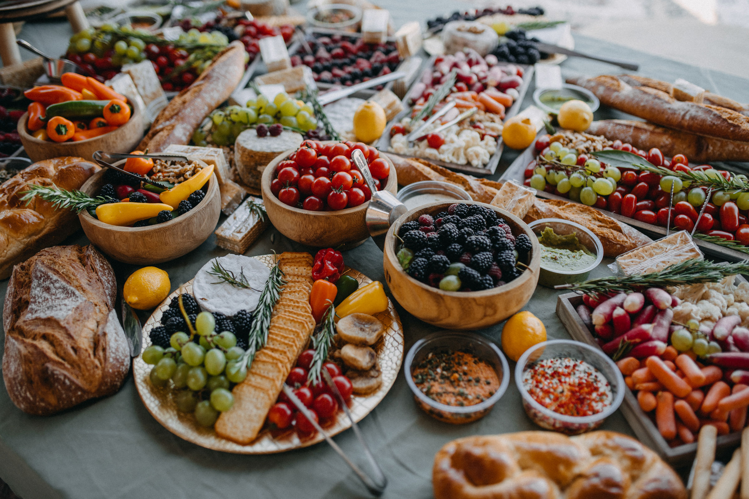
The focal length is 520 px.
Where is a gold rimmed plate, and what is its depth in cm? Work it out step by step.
Pixel: (267, 437)
Edge pixels: (146, 405), (400, 367)
Span in pixels = √((400 - 146)² + (405 - 367)²) = 257 px
Physical span ≈ 29.6 cm
Depth = focal length · physical span / span in pixels = 520 · 29.6 / 257 = 59.9 cm
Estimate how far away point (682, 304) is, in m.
0.647
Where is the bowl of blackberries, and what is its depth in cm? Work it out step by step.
Pixel: (461, 264)
Edge pixels: (384, 258), (538, 268)
Span in pixels = √((538 - 384)² + (268 - 258)²) = 154 px
Physical span ≈ 18.9 cm
Depth = focal length · physical span / span in pixels = 520 · 18.9 / 154 = 63.8 cm
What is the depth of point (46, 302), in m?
0.664
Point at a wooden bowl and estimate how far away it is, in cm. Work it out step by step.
Pixel: (459, 300)
Edge pixels: (386, 276), (534, 289)
Span in pixels = √((534 - 386)² + (289 - 276)²) = 149 px
Physical span ≈ 17.9 cm
Depth = focal length · physical span / span in pixels = 520 · 17.9 / 149 = 62.5 cm
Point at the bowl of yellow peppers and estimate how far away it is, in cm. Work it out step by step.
Pixel: (150, 213)
Edge pixels: (79, 218), (220, 207)
Span in pixels = √((220 - 79)² + (218 - 207)²) = 141 px
Physical span ≈ 20.4 cm
Depth = focal length · physical span / span in pixels = 520 · 20.4 / 141 = 75.2 cm
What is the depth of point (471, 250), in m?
0.643
